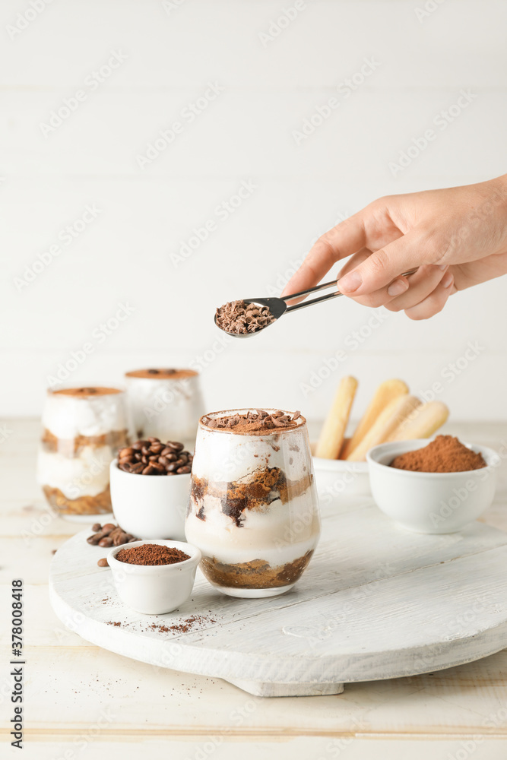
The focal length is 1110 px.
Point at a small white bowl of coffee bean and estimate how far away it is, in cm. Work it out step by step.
Location: (151, 489)
Edges: (151, 538), (152, 437)
Size in the image = √((152 - 151)² + (538 - 437)²) = 101 px
True size ≈ 5.5 cm
Distance = focal length × true size / size in the image = 1110 × 5.5 / 101 = 60.4 cm
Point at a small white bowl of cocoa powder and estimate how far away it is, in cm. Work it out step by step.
Location: (433, 482)
Edges: (369, 479), (494, 484)
Size in the image = √((494 - 369)² + (484 - 479)²) = 125 px
True size ≈ 7.0 cm
Distance = focal length × true size / size in the image = 1110 × 7.0 / 125 = 62.2 cm
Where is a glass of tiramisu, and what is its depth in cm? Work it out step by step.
Location: (253, 500)
Edges: (251, 409), (255, 596)
Size in the image = √((255 - 251)² + (596 - 409)²) = 187 px
True size ≈ 8.9 cm
Distance = focal length × true size / size in the image = 1110 × 8.9 / 187 = 52.8 cm
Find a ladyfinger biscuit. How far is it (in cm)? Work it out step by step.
Location: (337, 420)
Edges: (324, 458), (351, 377)
Size in the image = √((351 - 324)² + (458 - 377)²) = 85 px
True size ≈ 5.6 cm
Distance = focal length × true size / size in the image = 1110 × 5.6 / 85 = 73.1 cm
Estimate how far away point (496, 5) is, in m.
0.931
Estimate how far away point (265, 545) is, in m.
0.526
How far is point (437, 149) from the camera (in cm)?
97.1
